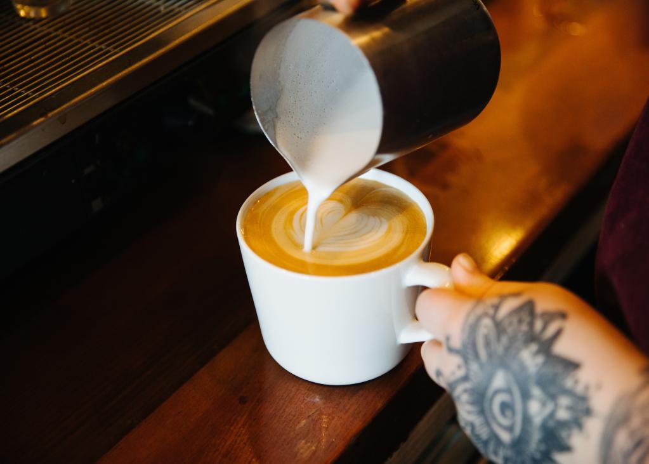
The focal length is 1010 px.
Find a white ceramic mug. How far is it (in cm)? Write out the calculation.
Pixel: (342, 306)
Edge pixels: (260, 323), (449, 282)
Apparent span = sqrt((449 - 260)**2 + (323 - 282)**2) = 193 px
Actual span ~ 10.0 cm
Depth = focal length * actual span / apparent span = 1010 * 10.0 / 193 = 52.3 cm
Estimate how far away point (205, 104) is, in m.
0.744
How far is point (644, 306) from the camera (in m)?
0.488
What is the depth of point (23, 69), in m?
0.605
